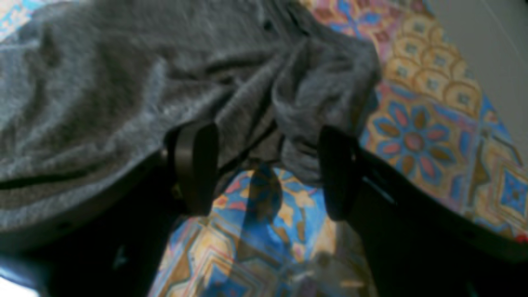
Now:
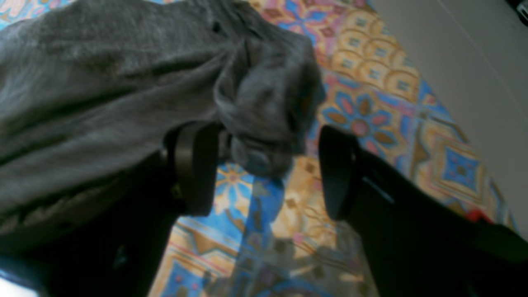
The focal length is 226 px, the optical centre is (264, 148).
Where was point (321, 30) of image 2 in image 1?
[375, 34]
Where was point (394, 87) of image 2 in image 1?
[453, 100]
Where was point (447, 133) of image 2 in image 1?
[506, 154]
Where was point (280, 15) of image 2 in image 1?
[332, 15]
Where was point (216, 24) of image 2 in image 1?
[267, 22]
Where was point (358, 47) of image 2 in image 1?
[415, 54]
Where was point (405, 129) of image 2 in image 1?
[463, 146]
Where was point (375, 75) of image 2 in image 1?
[433, 85]
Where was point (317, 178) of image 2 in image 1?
hidden
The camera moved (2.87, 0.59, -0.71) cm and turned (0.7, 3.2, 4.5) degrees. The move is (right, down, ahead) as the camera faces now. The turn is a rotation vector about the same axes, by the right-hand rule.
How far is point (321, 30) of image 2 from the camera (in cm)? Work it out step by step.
Same point in image 1: (375, 34)
Lens distortion: small
Corrected for the turn = (375, 34) rotated by (-0.7, -3.2, -4.5) degrees = (350, 33)
Parallax in x = 350 - 321 = 29 px
Pixels from centre = 350 - 264 = 86 px
Depth = (focal length · move right - pixels from centre · move ahead) / parallax = (226 · 2.87 - 86 · (-0.71)) / 29 = (648.62 - (-61.06)) / 29 = 709.68 / 29 = 24.5 cm
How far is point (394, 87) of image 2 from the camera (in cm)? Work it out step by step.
Same point in image 1: (453, 100)
Lens distortion: small
Corrected for the turn = (453, 100) rotated by (-0.7, -3.2, -4.5) degrees = (428, 91)
Parallax in x = 428 - 394 = 34 px
Pixels from centre = 428 - 264 = 164 px
Depth = (focal length · move right - pixels from centre · move ahead) / parallax = (226 · 2.87 - 164 · (-0.71)) / 34 = (648.62 - (-116.44)) / 34 = 765.06 / 34 = 22.5 cm
